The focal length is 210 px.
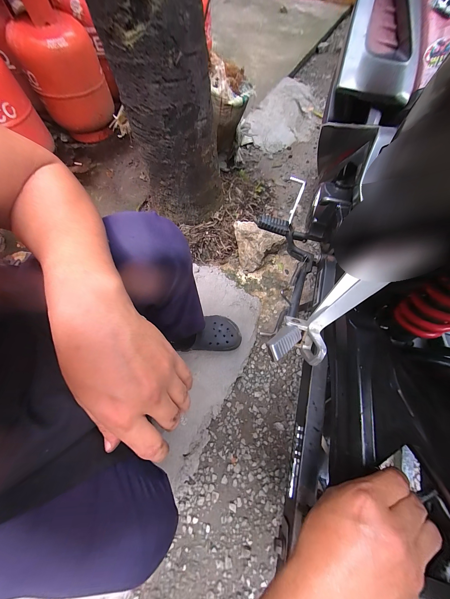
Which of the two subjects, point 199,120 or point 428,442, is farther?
point 199,120

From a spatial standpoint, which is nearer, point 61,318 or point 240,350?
point 61,318

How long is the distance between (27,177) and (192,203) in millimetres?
597

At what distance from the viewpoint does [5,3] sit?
2.426ft

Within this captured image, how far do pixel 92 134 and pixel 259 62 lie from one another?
1.225 meters

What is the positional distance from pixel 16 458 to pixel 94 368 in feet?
0.914

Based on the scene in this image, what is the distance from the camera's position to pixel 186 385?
0.714 feet

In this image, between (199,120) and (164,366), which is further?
(199,120)

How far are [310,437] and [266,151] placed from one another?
1318 millimetres

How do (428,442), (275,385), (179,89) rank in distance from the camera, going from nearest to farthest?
(428,442) → (179,89) → (275,385)

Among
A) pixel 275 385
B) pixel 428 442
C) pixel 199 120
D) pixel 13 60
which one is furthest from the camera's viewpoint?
pixel 13 60

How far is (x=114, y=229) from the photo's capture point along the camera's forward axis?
0.845 feet

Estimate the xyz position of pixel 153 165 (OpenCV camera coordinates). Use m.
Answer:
(-0.227, -0.424, 0.670)

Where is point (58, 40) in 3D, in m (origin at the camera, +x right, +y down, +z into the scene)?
(-0.609, -0.946, 0.770)

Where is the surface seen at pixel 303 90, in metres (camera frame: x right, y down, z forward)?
(0.468, -1.255, 1.262)

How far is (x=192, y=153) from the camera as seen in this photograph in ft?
2.079

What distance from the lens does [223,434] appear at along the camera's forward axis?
63.9 cm

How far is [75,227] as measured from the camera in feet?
0.686

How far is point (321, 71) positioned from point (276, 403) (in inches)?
82.78

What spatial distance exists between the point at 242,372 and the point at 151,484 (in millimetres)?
398

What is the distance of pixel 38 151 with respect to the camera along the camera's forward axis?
0.230 metres

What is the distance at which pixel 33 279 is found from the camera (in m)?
0.311

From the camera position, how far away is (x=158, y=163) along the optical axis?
65.4cm
